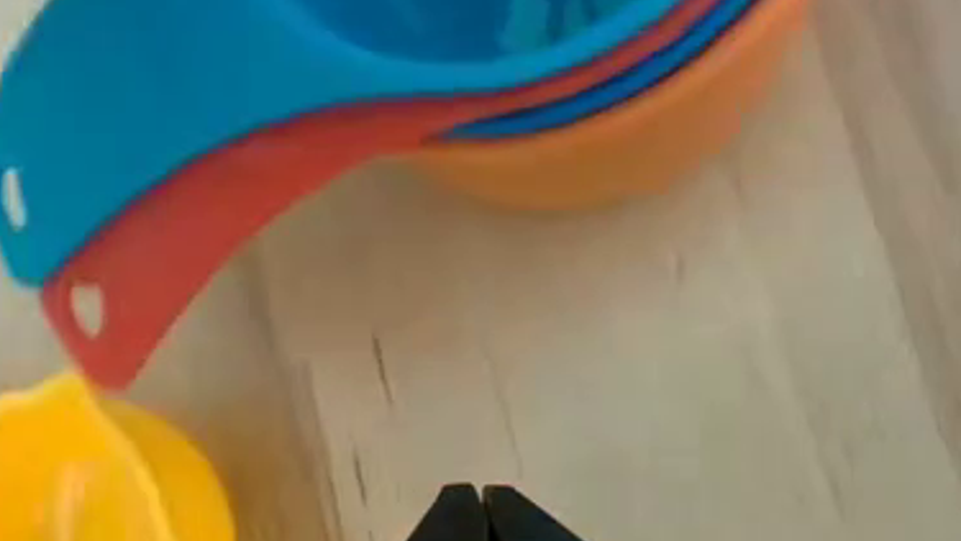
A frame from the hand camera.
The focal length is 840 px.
Input: Which direction in the camera image, left or right, would you advise sending the gripper so it ends up nearer the small yellow plastic measuring cup near [16, 511]?
Output: left
Input: A rope from the camera is just long enough to reach the light blue measuring cup near [239, 19]. Would it reach the small yellow plastic measuring cup near [16, 511] too?
Output: no
Input: If a flashlight at the small yellow plastic measuring cup near [16, 511] were aimed straight at the light blue measuring cup near [239, 19], which way across the photo would its beam point, left or right?
Output: right
Input: Compared with the small yellow plastic measuring cup near [16, 511], does the light blue measuring cup near [239, 19] need the focus ring turned more toward minimum focus?
Output: yes
